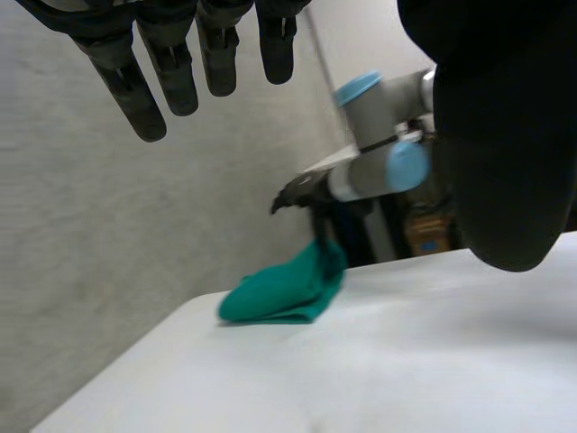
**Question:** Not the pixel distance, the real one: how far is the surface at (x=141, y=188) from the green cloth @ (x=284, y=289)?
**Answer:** 48.8 centimetres.

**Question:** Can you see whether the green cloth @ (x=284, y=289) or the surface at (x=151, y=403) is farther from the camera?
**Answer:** The green cloth @ (x=284, y=289).

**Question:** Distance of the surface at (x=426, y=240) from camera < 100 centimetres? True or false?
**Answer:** False.

